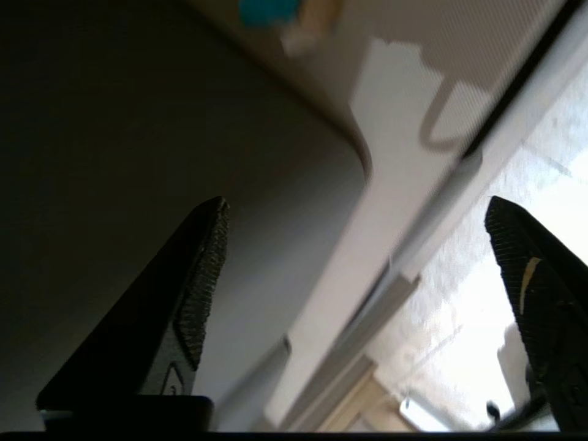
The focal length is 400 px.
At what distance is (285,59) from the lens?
244mm

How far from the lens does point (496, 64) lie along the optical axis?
16.7 centimetres

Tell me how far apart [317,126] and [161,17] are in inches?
4.50

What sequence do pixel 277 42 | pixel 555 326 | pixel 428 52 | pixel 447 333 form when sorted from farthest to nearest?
pixel 447 333 → pixel 277 42 → pixel 428 52 → pixel 555 326

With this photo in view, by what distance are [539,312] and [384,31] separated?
0.527 feet

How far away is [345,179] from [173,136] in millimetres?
93

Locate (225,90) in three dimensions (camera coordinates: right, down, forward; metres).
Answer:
(-0.038, -0.074, 0.228)

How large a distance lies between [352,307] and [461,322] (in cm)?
62.2

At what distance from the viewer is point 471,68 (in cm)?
17.4

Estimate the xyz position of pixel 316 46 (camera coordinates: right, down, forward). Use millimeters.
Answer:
(13, -99, 226)

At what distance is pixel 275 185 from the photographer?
20.2 cm

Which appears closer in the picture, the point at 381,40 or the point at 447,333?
the point at 381,40

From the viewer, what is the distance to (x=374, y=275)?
0.284m

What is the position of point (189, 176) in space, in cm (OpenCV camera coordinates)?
(-5.0, -2.1, 19.4)

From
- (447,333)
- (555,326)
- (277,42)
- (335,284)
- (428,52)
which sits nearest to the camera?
(555,326)

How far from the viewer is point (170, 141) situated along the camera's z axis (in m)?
0.201

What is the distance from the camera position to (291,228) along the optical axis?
19.5 centimetres

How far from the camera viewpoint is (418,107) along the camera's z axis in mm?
200

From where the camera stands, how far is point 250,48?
9.98 inches

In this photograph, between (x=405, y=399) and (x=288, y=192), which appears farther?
(x=405, y=399)

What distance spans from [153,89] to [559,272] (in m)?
0.203

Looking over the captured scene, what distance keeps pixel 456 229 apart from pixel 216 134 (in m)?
0.631

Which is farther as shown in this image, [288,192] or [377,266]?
[377,266]
